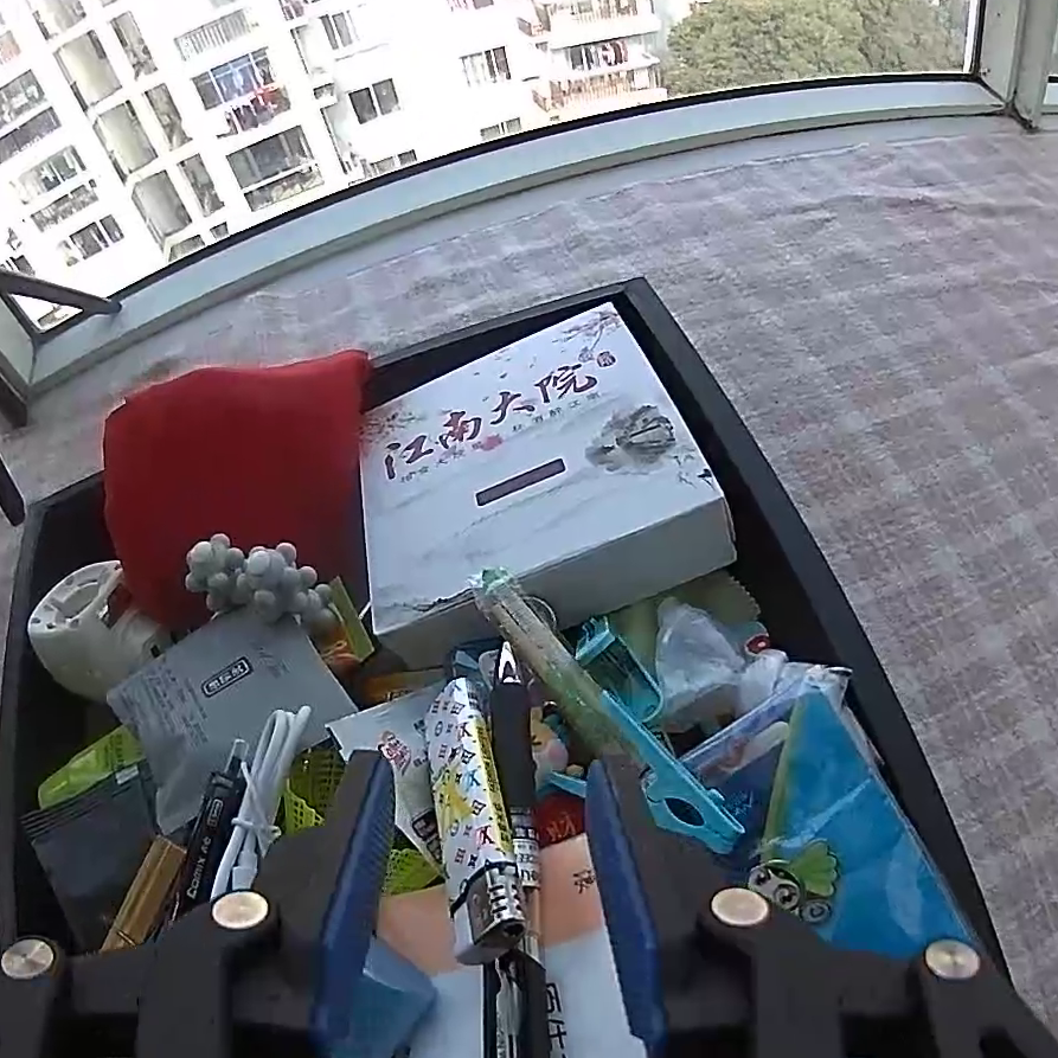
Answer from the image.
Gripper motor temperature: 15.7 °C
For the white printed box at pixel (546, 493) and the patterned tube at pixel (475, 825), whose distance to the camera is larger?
white printed box

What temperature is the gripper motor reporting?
The gripper motor is reporting 15.7 °C.

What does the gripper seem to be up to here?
It seems to be reaching into a bin of mixed odds and ends, probably to pick something out.

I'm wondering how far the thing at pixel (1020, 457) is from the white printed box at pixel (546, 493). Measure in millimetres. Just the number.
234

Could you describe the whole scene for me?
A two-jawed gripper is poised over a dark container crammed with small household items, including pens, a lighter, packets, a white cable and a printed box. The container rests on a greyish patterned surface beside a window. Outside are pale apartment buildings and some green trees.

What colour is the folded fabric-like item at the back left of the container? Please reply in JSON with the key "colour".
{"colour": "red"}

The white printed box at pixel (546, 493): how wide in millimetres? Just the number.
119

